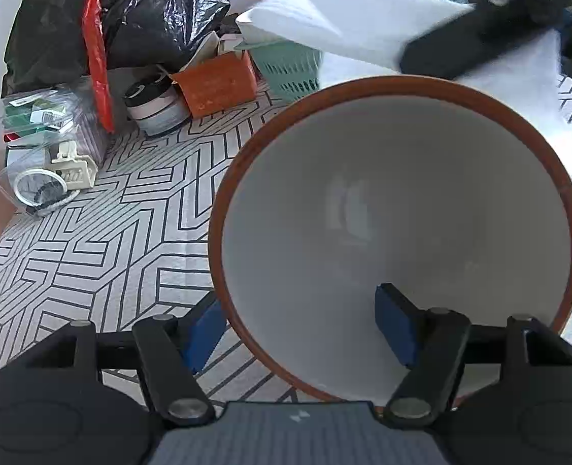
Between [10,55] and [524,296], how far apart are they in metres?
0.549

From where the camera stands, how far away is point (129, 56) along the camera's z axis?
14.55 inches

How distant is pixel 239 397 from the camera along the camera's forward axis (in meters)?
0.158

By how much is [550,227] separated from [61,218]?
1.389ft

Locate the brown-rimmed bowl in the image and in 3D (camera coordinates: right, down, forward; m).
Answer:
(395, 220), at (0.038, -0.004, 0.126)

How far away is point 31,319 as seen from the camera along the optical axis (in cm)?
24.7

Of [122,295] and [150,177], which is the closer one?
[122,295]

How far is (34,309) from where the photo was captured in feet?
0.833

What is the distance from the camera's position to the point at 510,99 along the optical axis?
0.091 m

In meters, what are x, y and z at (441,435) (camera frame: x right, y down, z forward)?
(0.025, 0.034, 0.052)

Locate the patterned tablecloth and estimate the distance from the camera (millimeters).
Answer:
[101,241], 296 millimeters

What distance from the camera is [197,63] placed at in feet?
1.285

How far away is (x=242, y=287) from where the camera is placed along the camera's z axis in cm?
12.4

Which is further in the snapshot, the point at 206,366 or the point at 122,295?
the point at 122,295

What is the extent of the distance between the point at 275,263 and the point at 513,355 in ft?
0.264

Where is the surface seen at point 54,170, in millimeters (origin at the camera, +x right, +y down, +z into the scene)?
(-261, -65, 364)

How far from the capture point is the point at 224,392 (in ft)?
0.532

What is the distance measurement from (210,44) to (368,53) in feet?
1.121

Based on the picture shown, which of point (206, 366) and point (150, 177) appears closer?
point (206, 366)

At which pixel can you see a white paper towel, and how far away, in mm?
[359,17], 111 mm
